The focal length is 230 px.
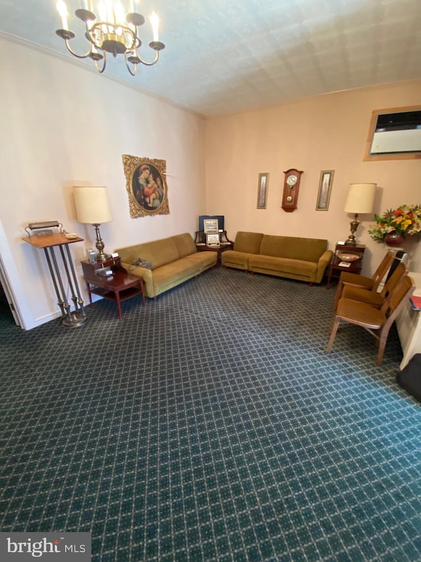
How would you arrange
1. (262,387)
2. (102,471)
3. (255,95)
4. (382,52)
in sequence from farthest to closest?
(255,95) → (382,52) → (262,387) → (102,471)

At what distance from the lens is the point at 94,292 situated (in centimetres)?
333

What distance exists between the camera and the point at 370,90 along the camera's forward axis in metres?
3.42

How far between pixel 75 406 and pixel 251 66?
13.1ft

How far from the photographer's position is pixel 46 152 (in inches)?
103

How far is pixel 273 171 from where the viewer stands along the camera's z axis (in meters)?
4.50

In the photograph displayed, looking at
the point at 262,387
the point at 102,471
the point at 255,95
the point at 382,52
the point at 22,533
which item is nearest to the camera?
the point at 22,533

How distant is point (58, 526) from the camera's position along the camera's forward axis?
3.85 feet

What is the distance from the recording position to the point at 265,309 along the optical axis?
327 cm

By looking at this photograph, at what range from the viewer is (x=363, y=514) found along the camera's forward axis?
1.23 meters

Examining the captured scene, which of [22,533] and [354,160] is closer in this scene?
[22,533]

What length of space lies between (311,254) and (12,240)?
4.38 metres

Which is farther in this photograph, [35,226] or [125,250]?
[125,250]

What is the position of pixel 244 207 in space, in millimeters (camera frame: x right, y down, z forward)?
(730, -1574, 5016)

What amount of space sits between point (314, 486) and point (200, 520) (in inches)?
26.3

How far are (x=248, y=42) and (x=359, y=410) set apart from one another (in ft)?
11.6

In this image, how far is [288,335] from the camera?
2.71m

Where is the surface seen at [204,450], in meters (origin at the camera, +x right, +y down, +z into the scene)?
(-0.04, 1.11, 1.52)

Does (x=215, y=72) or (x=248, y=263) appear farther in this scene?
(x=248, y=263)

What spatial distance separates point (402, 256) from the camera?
10.2ft

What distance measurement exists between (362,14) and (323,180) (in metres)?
2.28

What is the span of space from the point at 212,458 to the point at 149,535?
1.56 feet

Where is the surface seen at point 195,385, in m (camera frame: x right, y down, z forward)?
(-0.14, 0.91, 2.04)
